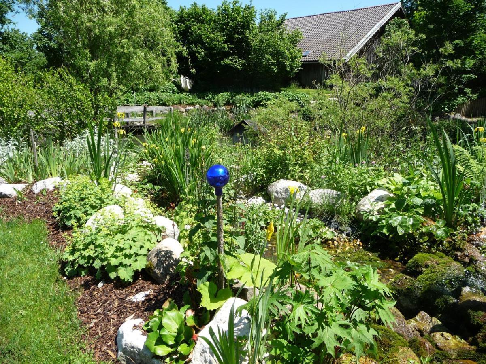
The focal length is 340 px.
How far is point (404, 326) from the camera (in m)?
2.705
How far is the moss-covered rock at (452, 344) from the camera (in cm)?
257.2
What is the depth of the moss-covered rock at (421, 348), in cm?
248.0
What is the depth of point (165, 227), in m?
3.947
